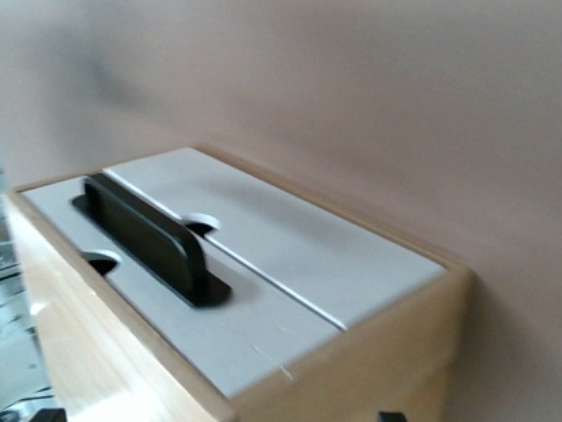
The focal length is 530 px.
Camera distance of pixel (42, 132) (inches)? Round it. 40 in
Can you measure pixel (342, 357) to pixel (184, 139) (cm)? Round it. 37 cm
